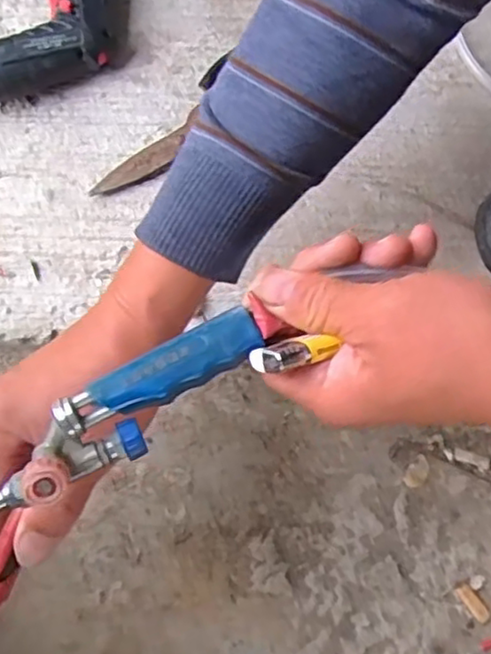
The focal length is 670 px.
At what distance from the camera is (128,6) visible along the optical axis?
0.557m

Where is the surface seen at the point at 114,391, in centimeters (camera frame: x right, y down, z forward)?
(-5.6, 2.7, 28.8)

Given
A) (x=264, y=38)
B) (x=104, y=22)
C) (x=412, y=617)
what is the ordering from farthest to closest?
(x=104, y=22) → (x=412, y=617) → (x=264, y=38)

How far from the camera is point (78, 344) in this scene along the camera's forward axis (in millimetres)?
353

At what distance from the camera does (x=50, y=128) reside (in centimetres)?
53.1

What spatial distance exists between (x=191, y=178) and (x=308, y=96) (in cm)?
7.2

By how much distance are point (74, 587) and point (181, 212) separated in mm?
293

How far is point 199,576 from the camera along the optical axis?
48.4cm

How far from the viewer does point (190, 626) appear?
1.558 feet

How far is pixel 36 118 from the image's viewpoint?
0.532 m

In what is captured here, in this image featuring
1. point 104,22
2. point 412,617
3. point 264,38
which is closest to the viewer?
point 264,38

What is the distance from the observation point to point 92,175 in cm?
52.6

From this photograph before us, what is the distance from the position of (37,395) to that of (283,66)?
20.4 centimetres

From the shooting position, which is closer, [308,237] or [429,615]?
[429,615]

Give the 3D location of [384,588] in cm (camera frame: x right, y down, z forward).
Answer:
(9.7, 18.1, 47.8)

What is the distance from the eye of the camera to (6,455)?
35.1 cm

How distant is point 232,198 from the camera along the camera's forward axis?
0.338 m

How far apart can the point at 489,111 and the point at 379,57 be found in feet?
0.863

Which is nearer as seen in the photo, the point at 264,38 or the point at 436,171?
the point at 264,38

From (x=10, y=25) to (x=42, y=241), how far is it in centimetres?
19.8

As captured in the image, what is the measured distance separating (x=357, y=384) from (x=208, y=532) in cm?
25.9

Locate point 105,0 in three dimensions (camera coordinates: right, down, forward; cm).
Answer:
(-11.6, -27.2, 53.8)

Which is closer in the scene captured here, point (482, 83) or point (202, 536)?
point (202, 536)
